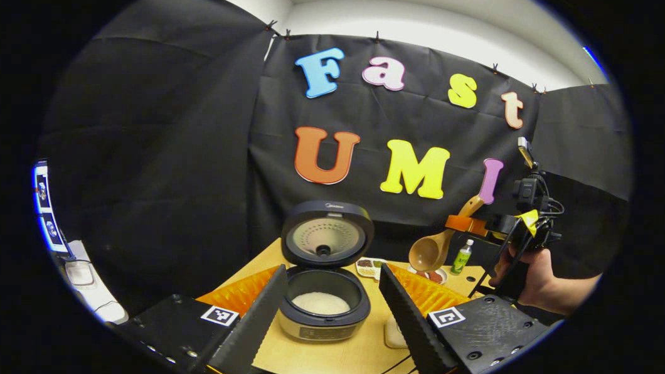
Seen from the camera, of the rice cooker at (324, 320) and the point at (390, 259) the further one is the point at (390, 259).
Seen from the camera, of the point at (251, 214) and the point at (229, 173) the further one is the point at (251, 214).
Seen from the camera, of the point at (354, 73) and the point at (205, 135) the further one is the point at (354, 73).
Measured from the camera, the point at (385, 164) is 93.0 cm away.
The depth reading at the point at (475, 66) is 74.0 cm.
